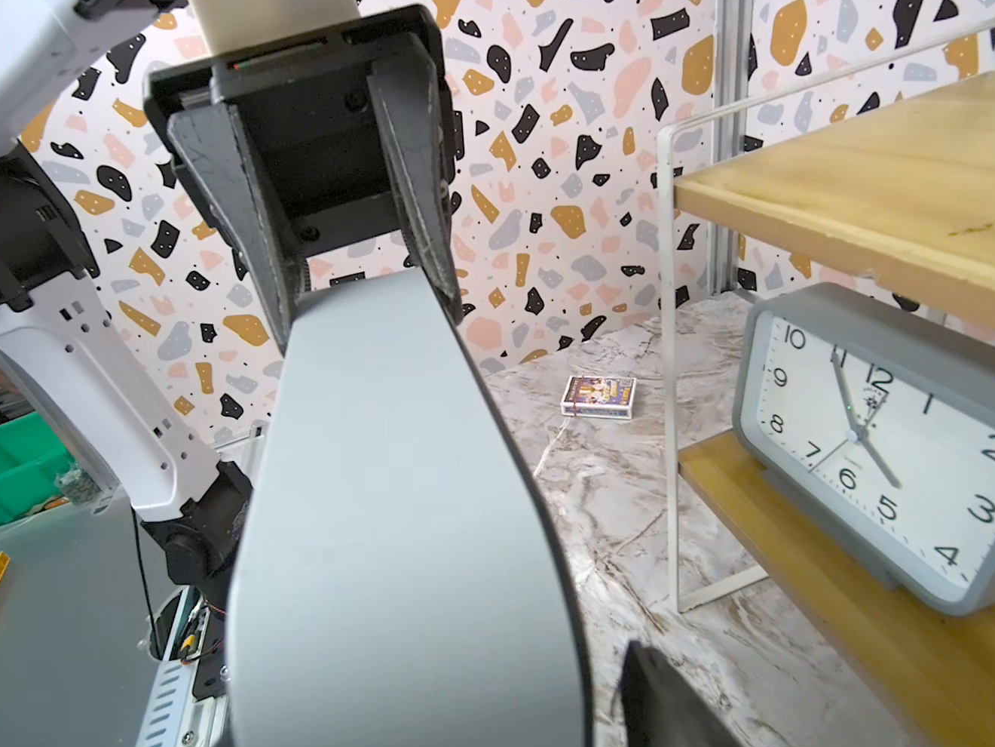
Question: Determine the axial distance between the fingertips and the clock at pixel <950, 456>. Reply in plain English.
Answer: The along-axis distance from the fingertips to the clock at pixel <950, 456> works out to 4.8 in.

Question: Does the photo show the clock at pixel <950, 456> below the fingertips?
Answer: No.

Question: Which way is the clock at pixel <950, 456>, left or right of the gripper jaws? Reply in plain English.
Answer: The lateral correction needed for the clock at pixel <950, 456> is to the right.

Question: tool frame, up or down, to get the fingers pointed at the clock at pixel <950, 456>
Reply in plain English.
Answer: In gripper coordinates, the vertical direction toward the clock at pixel <950, 456> is down.

